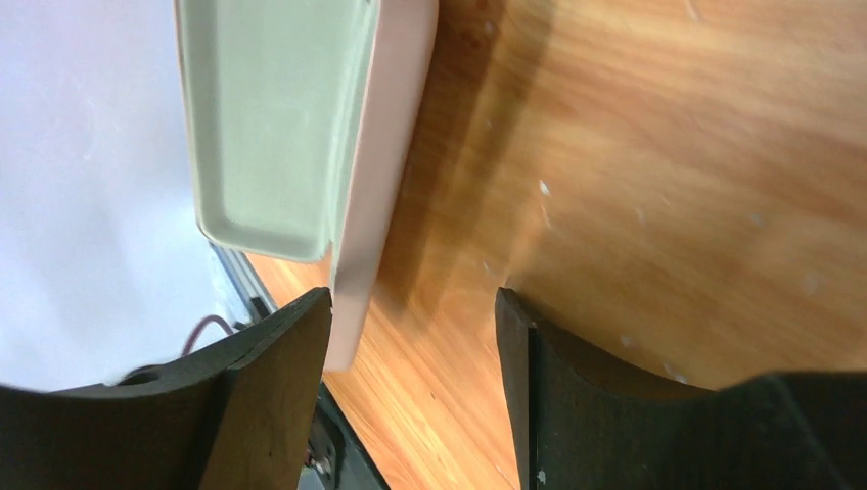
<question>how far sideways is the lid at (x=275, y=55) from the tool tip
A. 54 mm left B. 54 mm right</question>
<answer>A</answer>
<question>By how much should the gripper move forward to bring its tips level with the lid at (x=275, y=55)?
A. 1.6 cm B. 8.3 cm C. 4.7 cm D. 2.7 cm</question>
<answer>B</answer>
